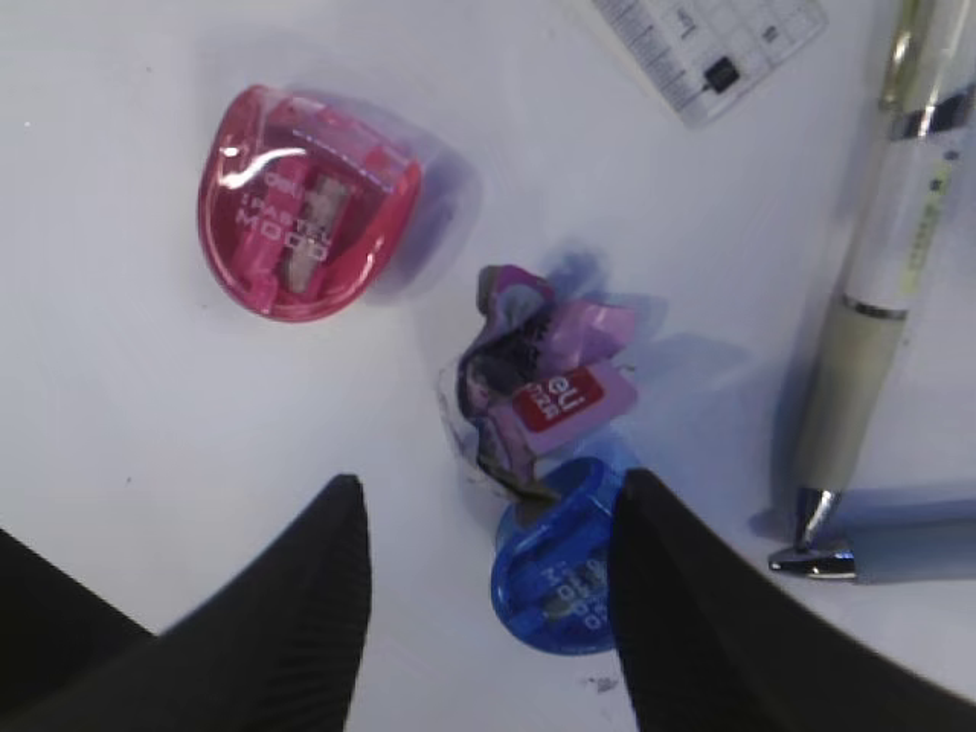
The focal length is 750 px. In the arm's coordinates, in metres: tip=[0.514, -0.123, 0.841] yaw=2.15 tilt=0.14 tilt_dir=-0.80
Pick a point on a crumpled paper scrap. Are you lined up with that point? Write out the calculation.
Crumpled paper scrap: at (526, 391)
Going straight down, the gripper lands at: (490, 456)
Error right in the image ≈ 0.006 m
Error up in the image ≈ 0.008 m
Image right, in the arm's axes = (cos(yaw), sin(yaw)) = (cos(2.15), sin(2.15)) = (-0.547, 0.837)
Image up, in the arm's axes = (-sin(yaw), cos(yaw)) = (-0.837, -0.547)
Move = error right × image right + error up × image up = 0.006 × (-0.547, 0.837) + 0.008 × (-0.837, -0.547) = (-0.010, 0.001) m
New position = tip + move = (0.514, -0.123) + (-0.010, 0.001) = (0.504, -0.122) m
Distance to move = √((-0.010)² + 0.001²) = 0.010 m
Lined up (within 0.02 m)? 0.010 < 0.02, so yes
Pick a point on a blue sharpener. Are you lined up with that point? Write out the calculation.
Blue sharpener: at (561, 561)
Going straight down, the gripper lands at: (490, 456)
Error right in the image ≈ 0.014 m
Error up in the image ≈ -0.035 m
Image right, in the arm's axes = (cos(yaw), sin(yaw)) = (cos(2.15), sin(2.15)) = (-0.547, 0.837)
Image up, in the arm's axes = (-sin(yaw), cos(yaw)) = (-0.837, -0.547)
Move = error right × image right + error up × image up = 0.014 × (-0.547, 0.837) + (-0.035) × (-0.837, -0.547) = (0.022, 0.031) m
New position = tip + move = (0.514, -0.123) + (0.022, 0.031) = (0.536, -0.092) m
Distance to move = √(0.022² + 0.031²) = 0.038 m
Lined up (within 0.02 m)? 0.038 ≥ 0.02, so no
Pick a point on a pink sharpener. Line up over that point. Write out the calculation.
Pink sharpener: at (305, 206)
Going straight down, the gripper lands at: (490, 456)
Error right in the image ≈ -0.037 m
Error up in the image ≈ 0.037 m
Image right, in the arm's axes = (cos(yaw), sin(yaw)) = (cos(2.15), sin(2.15)) = (-0.547, 0.837)
Image up, in the arm's axes = (-sin(yaw), cos(yaw)) = (-0.837, -0.547)
Move = error right × image right + error up × image up = -0.037 × (-0.547, 0.837) + 0.037 × (-0.837, -0.547) = (-0.011, -0.051) m
New position = tip + move = (0.514, -0.123) + (-0.011, -0.051) = (0.503, -0.174) m
Distance to move = √((-0.011)² + (-0.051)²) = 0.052 m
Lined up before moving (within 0.02 m)? 0.052 ≥ 0.02, so no
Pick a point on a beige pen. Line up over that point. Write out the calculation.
Beige pen: at (892, 273)
Going straight down, the gripper lands at: (490, 456)
Error right in the image ≈ 0.071 m
Error up in the image ≈ 0.026 m
Image right, in the arm's axes = (cos(yaw), sin(yaw)) = (cos(2.15), sin(2.15)) = (-0.547, 0.837)
Image up, in the arm's axes = (-sin(yaw), cos(yaw)) = (-0.837, -0.547)
Move = error right × image right + error up × image up = 0.071 × (-0.547, 0.837) + 0.026 × (-0.837, -0.547) = (-0.061, 0.045) m
New position = tip + move = (0.514, -0.123) + (-0.061, 0.045) = (0.453, -0.078) m
Distance to move = √((-0.061)² + 0.045²) = 0.076 m
Lined up before moving (within 0.02 m)? 0.076 ≥ 0.02, so no
